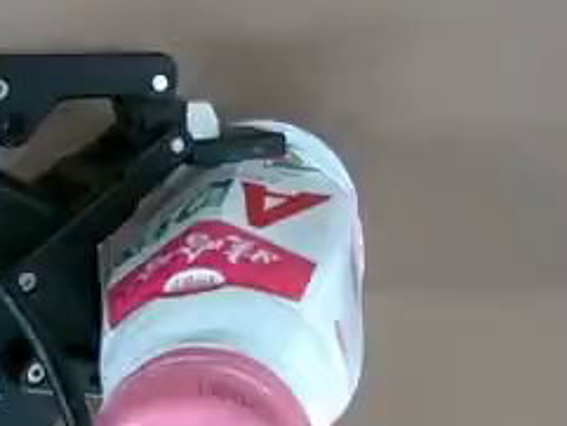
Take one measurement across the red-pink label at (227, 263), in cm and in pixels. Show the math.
True span ≈ 4.1 cm
Edges: (121, 278), (298, 254)
Apparent span = √((298 − 121)² + (278 − 254)²) = 179 px
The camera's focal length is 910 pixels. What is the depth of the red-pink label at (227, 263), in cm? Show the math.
Distance from the camera = focal length × true span / apparent span = 910 × 4.1 / 179 = 20.8 cm
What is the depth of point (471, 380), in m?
0.350
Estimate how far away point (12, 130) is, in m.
0.234
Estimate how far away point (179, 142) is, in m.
0.262
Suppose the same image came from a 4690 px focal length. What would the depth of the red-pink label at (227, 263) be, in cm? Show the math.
Distance from the camera = focal length × true span / apparent span = 4690 × 4.1 / 179 = 107.4 cm
